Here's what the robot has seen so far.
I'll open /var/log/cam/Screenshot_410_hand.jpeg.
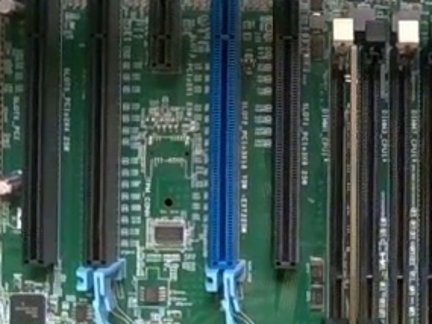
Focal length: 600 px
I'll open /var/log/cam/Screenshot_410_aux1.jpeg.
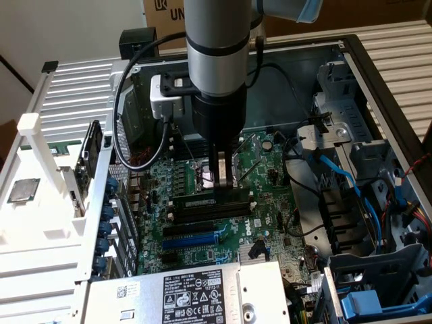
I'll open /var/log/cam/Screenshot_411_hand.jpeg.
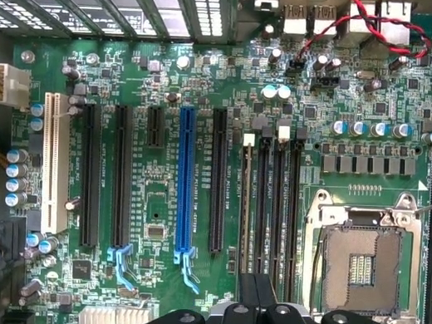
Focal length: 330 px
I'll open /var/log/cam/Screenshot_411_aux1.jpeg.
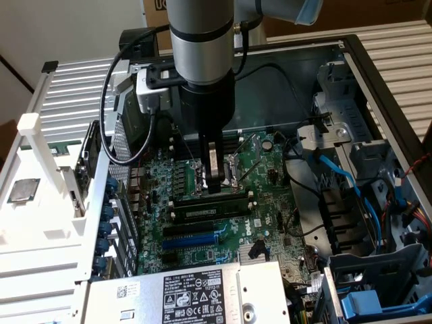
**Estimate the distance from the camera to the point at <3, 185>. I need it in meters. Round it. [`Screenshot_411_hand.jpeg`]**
0.22 meters

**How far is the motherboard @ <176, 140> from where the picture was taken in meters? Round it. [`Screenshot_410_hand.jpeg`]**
0.21 meters

